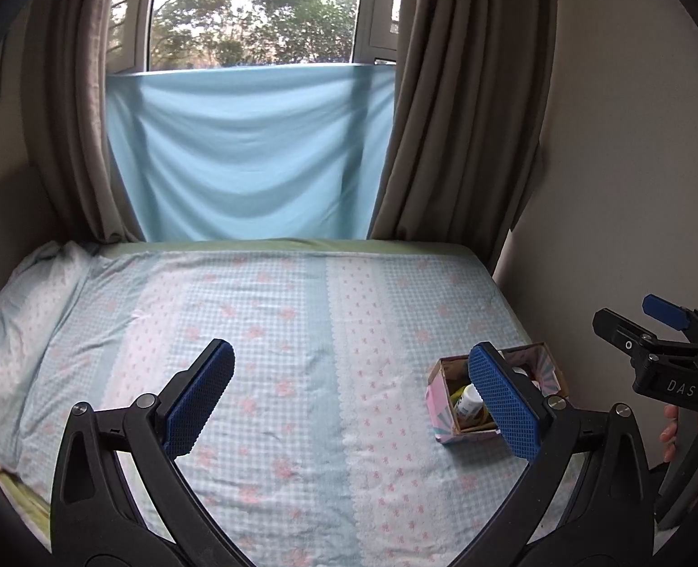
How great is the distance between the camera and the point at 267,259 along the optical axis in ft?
2.91

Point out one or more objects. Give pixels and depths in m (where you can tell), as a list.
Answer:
- cardboard box (448, 421): 0.484 m
- white-capped bottle (469, 401): 0.448 m
- pillow (31, 303)
- bed (271, 331): 0.696 m

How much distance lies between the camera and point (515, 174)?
0.85 metres

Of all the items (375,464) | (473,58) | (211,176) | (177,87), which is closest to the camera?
(375,464)

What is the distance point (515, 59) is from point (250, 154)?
106.3cm

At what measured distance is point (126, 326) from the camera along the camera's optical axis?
618 millimetres

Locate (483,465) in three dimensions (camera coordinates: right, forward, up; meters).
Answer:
(0.285, 0.454, -0.400)

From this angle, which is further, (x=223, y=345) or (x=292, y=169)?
(x=292, y=169)

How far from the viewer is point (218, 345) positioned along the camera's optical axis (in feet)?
0.33

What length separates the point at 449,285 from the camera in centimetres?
87.2

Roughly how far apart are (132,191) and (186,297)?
708mm

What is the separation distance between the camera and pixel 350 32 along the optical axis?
70.9cm

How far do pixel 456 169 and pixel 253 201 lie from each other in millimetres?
820

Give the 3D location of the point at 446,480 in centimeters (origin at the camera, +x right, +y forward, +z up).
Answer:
(19.5, 43.9, -40.7)

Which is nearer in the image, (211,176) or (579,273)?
(579,273)

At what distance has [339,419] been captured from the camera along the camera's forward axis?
1.799ft

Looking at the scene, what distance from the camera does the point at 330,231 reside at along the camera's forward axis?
1238 millimetres

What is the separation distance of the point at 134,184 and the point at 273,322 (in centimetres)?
95.8
